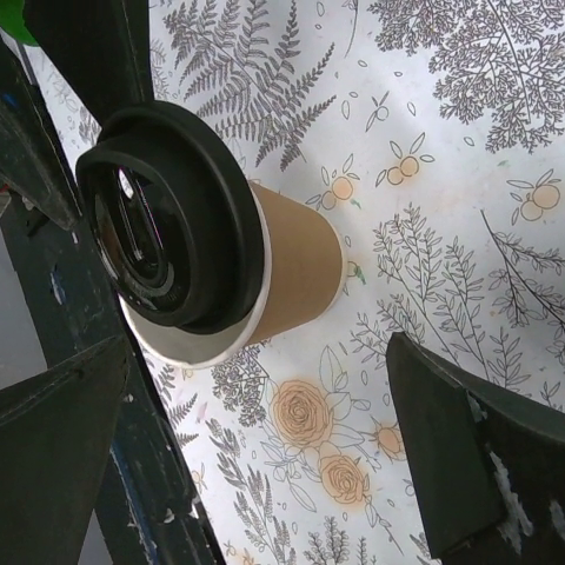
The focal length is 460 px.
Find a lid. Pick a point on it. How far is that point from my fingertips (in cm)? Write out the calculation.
Where the fingertips would meet: at (257, 347), depth ≈ 14.9 cm
Lid: at (168, 199), depth ≈ 13.8 cm
Forward = object depth - fingertip depth = 13.8 - 14.9 = -1.1 cm
Right of the fingertips ≈ -2.6 cm
Down from the fingertips ≈ -4.5 cm
Straight-line distance = √(forward² + right² + down²) = √((-1.1)² + (-2.6)² + (-4.5)²) = 5.3 cm
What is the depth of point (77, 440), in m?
0.108
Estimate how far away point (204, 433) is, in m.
0.312
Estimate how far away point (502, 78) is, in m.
0.198
